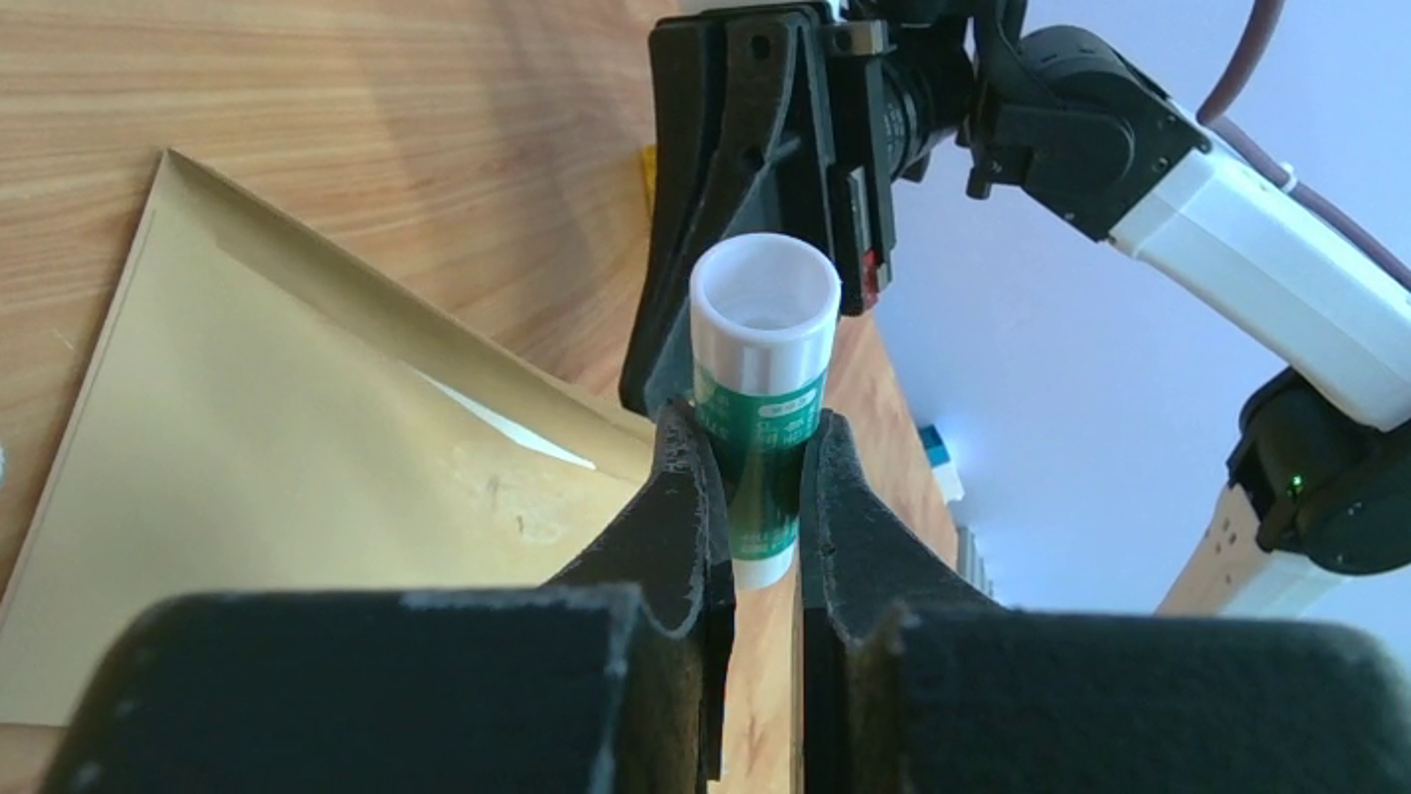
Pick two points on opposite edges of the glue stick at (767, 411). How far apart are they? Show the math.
Actual span ≈ 1.8 cm
Endpoints: (695, 401), (819, 419)
Apparent span = sqrt((819 - 695)^2 + (419 - 401)^2) = 125 px
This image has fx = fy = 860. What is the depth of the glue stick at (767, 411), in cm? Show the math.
Depth = focal length * actual span / apparent span = 860 * 1.8 / 125 = 12.4 cm
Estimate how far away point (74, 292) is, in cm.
15.4
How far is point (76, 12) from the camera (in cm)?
17.1
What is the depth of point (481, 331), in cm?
26.1
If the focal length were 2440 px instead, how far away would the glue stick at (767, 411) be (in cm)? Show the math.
Depth = focal length * actual span / apparent span = 2440 * 1.8 / 125 = 35.1 cm
